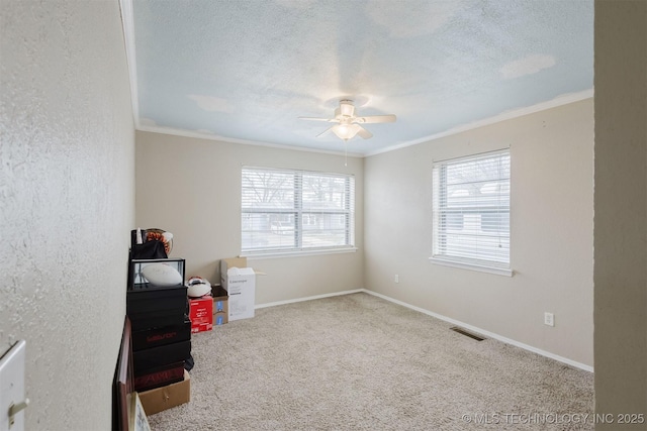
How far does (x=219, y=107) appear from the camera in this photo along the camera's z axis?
319cm

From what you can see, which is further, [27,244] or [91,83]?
[91,83]

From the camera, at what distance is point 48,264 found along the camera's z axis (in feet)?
1.49

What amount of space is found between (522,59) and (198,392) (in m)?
3.34

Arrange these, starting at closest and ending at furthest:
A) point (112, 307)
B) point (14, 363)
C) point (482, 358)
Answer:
point (14, 363) → point (112, 307) → point (482, 358)

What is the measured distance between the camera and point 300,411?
88.0 inches

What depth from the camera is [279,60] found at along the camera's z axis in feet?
7.18

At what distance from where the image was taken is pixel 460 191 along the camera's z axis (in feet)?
13.0

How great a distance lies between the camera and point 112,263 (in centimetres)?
126

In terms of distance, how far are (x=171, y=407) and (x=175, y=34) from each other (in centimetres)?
245

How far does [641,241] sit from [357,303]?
438 centimetres

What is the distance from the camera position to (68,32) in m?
0.57

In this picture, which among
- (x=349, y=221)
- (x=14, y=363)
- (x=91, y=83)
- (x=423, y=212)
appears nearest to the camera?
(x=14, y=363)

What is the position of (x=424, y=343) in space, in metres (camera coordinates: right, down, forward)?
(1.05, 1.34, 3.37)

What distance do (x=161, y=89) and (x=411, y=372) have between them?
3240 millimetres

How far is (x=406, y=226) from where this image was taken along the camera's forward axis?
4684mm

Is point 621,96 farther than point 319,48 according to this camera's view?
No

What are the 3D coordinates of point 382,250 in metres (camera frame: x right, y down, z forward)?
(0.95, 0.57, 5.15)

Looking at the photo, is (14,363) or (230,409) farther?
(230,409)

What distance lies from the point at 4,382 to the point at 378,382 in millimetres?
2709

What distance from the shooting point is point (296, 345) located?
3.31 metres

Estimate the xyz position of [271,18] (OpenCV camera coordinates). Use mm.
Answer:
(-284, -1076, 1756)

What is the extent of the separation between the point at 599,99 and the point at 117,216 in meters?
1.79
